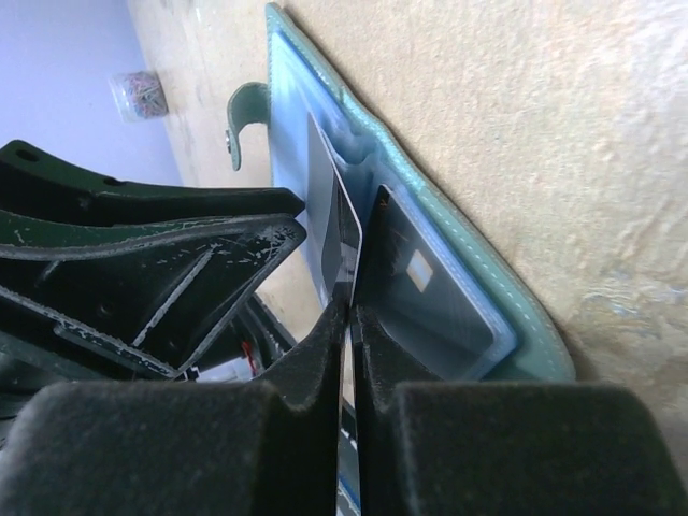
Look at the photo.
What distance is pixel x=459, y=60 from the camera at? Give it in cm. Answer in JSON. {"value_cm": 9.0}
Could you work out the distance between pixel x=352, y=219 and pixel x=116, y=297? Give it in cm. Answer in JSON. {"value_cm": 9.6}
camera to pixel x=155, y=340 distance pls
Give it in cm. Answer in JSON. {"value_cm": 16.7}
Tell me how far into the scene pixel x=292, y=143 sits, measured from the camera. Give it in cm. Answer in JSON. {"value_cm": 17.1}
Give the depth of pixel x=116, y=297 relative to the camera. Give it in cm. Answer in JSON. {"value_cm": 15.9}
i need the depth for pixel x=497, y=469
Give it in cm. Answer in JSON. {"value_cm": 3.0}
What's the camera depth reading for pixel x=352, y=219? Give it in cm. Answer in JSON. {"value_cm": 13.6}
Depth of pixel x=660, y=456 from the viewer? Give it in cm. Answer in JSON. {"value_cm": 3.1}
